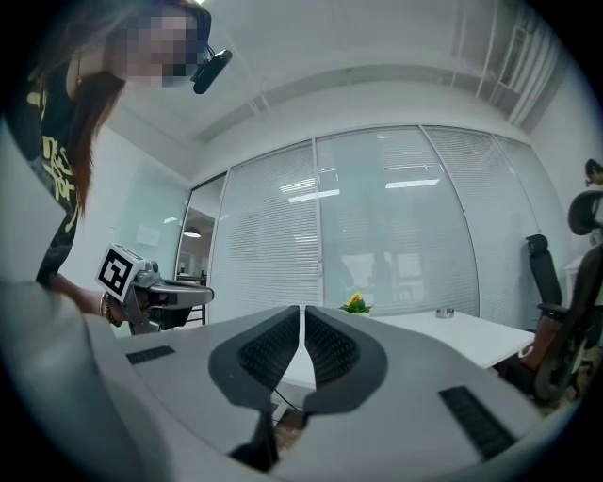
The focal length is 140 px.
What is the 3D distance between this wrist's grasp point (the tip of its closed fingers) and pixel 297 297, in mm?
880

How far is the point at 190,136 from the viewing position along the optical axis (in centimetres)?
179.2

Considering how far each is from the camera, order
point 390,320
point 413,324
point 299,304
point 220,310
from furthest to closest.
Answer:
point 220,310, point 299,304, point 390,320, point 413,324

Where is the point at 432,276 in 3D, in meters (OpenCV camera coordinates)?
(0.799, 0.232, 0.675)

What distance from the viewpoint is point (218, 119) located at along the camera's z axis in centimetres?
164.3

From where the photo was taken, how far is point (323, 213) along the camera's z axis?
1.01 m

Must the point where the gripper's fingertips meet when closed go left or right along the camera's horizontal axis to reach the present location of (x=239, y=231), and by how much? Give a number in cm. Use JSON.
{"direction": "left", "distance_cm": 56.5}

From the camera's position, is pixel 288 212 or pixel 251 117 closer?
pixel 288 212

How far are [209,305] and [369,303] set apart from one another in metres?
1.36

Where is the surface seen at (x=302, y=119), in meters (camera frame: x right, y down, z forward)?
(0.006, -1.398, 1.375)

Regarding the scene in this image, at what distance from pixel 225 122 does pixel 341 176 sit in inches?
93.85

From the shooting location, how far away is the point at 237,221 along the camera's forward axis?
1.28 m

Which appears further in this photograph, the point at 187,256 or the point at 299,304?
the point at 187,256

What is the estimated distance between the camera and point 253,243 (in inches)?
45.23

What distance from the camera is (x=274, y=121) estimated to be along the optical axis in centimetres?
153.9

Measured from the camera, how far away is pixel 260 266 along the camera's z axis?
1.07 m

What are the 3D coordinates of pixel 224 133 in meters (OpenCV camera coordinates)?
(-1.367, -1.858, 1.982)

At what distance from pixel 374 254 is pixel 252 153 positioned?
1.63 metres

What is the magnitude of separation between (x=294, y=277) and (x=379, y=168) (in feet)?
3.39

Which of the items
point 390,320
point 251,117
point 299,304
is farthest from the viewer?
point 251,117

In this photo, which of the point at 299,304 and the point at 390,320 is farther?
the point at 299,304

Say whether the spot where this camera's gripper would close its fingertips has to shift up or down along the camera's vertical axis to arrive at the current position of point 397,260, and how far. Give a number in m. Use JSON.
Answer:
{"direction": "down", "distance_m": 0.082}

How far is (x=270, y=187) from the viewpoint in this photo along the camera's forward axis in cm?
125.3

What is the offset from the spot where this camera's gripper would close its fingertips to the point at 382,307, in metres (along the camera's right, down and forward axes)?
(0.493, 0.363, 0.637)

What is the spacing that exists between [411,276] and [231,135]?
2.85m

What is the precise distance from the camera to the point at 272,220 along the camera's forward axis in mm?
1144

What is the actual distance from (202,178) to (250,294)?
186.2 cm
